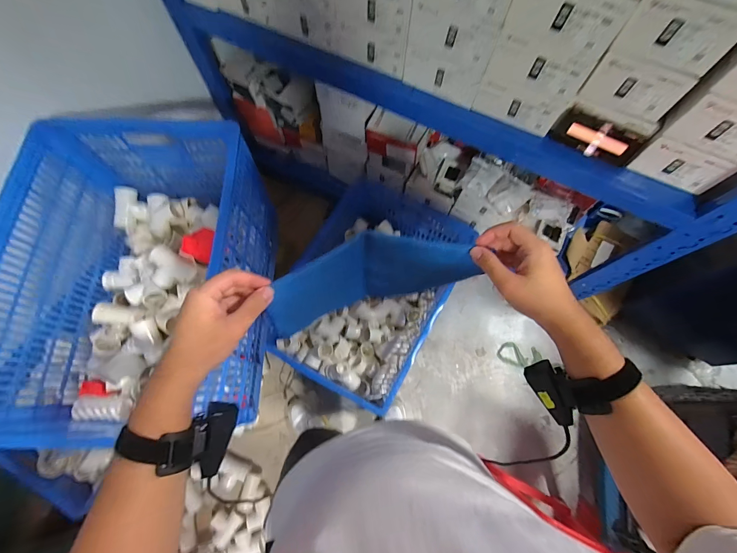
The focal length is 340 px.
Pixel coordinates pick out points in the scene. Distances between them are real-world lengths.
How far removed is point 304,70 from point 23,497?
4.911ft

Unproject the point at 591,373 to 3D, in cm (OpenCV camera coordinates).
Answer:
(22.2, 9.7, 33.8)

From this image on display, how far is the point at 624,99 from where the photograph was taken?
0.627 m

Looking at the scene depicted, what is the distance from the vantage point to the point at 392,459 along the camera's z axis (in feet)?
1.247

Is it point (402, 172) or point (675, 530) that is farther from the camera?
point (402, 172)

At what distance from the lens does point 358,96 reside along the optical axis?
938mm

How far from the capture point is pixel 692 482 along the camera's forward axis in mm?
296

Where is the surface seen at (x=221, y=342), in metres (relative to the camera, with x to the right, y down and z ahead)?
(-0.146, 0.065, 0.335)

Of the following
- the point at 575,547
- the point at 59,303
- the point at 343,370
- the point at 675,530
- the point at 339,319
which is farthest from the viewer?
the point at 339,319

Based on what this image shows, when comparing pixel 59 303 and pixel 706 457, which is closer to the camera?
pixel 706 457

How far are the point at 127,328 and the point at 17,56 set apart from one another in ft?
2.251

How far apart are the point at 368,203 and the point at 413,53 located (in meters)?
0.625

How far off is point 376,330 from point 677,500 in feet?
2.993

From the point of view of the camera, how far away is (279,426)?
1305 mm

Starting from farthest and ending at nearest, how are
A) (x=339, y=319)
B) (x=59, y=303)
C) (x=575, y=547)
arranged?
(x=339, y=319) → (x=59, y=303) → (x=575, y=547)

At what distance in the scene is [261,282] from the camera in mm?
377

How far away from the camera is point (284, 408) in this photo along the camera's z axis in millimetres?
1324

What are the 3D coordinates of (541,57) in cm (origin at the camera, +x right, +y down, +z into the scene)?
(31.1, -39.4, 61.1)

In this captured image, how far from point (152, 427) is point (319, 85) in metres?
0.956

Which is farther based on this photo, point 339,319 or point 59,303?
point 339,319

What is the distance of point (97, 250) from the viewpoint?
36.45 inches

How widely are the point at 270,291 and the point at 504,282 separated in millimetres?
257

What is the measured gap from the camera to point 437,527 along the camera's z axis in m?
0.259
